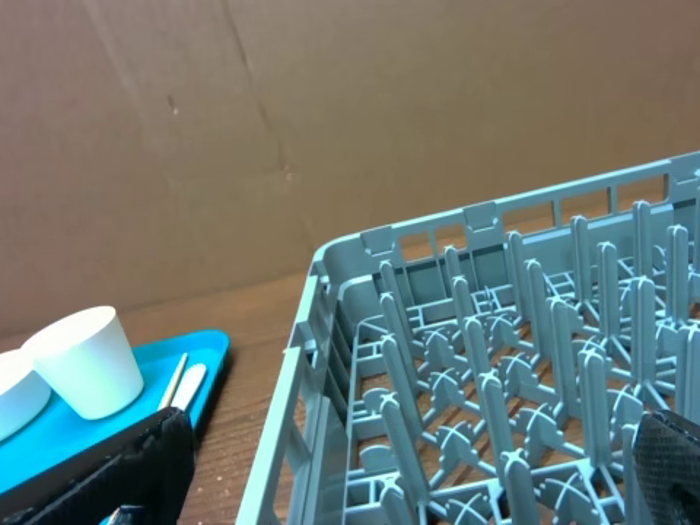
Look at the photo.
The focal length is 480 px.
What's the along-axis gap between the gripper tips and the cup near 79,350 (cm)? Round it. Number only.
25
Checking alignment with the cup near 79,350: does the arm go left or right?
left
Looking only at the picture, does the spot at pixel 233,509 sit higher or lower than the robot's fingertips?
lower
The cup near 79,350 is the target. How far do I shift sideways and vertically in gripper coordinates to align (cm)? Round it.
left 28 and down 16
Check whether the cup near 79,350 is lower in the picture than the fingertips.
no
